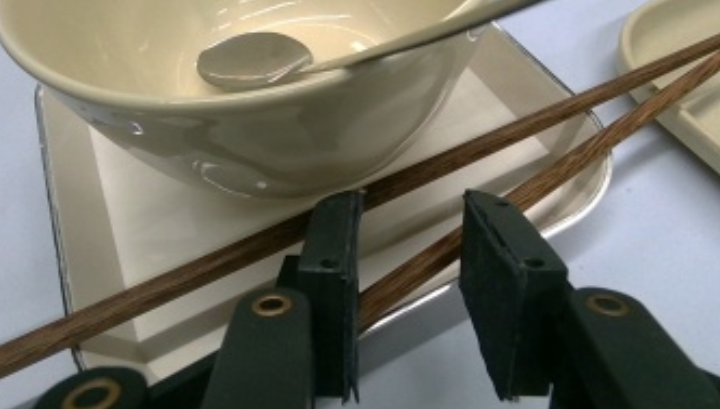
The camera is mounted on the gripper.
Of the metal spoon at [254, 57] and point [208, 152], the shallower in depth is point [208, 152].
The scene depth at point [444, 306] is 126 mm.
The distance from the camera to point [143, 46] is 147 mm.
The estimated distance from point [143, 46] to the metal spoon at [254, 57] is 34 mm.
The straight-line distance between point [305, 148] and the small square plate at [100, 213] is 87 mm.
The camera's distance to point [708, 42] comes out to 144 mm.
